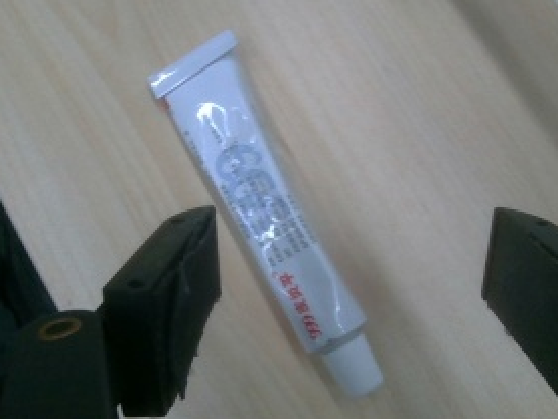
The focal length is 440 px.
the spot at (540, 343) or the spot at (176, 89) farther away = The spot at (176, 89)
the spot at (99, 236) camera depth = 155mm
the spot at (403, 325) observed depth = 147mm
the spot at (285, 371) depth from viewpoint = 146mm
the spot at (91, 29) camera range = 166mm
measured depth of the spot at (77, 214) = 156mm
